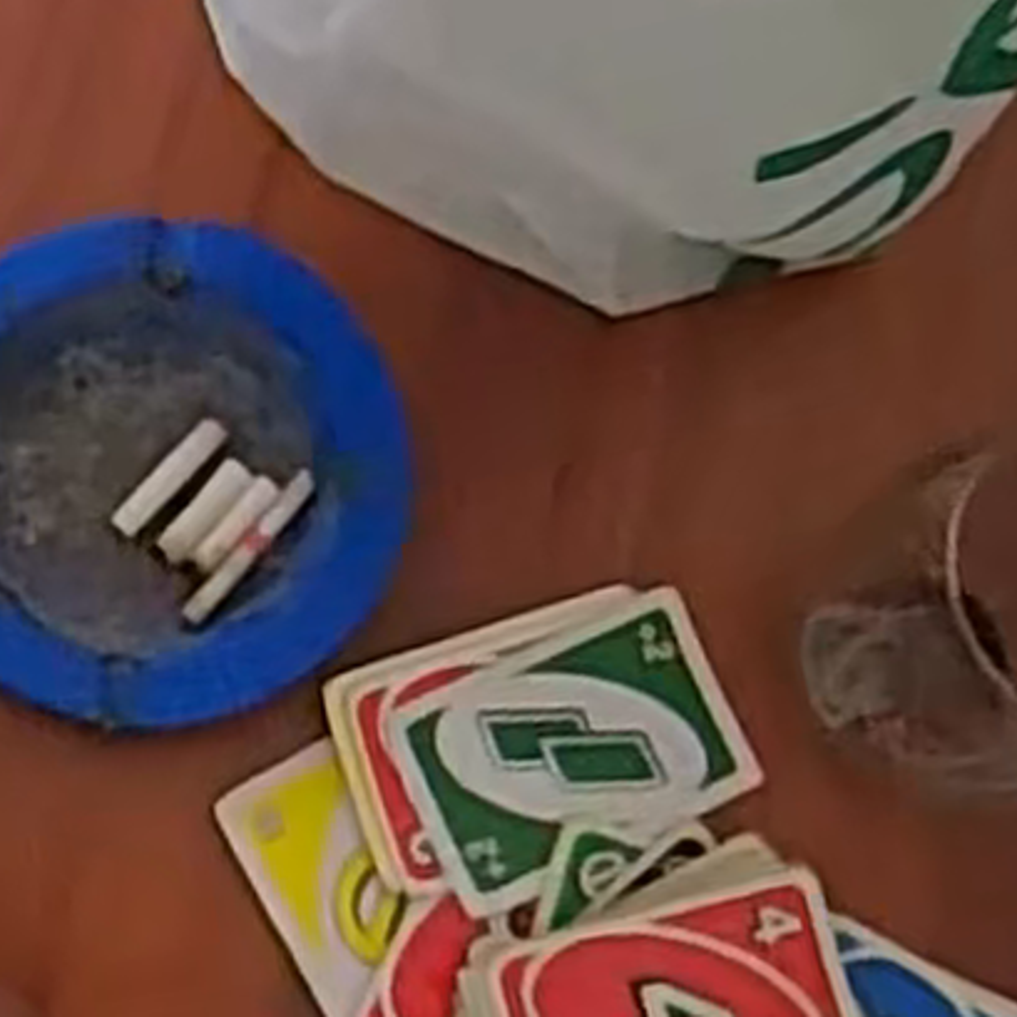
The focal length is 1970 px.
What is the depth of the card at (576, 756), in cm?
49.9
